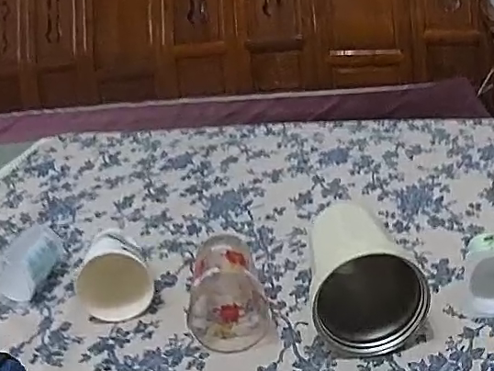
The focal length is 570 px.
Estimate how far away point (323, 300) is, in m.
0.43
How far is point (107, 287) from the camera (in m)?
0.50
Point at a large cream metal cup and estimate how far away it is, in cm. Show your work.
Location: (370, 290)
Opposite edges: (369, 211), (371, 355)
Span in pixels = √((371 - 369)² + (355 - 211)²) = 144 px
Real span ≈ 12.1 cm
Depth = focal length · real span / span in pixels = 570 · 12.1 / 144 = 47.9 cm
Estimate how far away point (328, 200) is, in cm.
68.4
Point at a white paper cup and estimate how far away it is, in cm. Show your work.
Location: (115, 286)
Opposite edges: (94, 239), (128, 319)
Span in pixels = √((128 - 94)² + (319 - 239)²) = 87 px
Real span ≈ 8.0 cm
Depth = focal length · real span / span in pixels = 570 · 8.0 / 87 = 52.4 cm
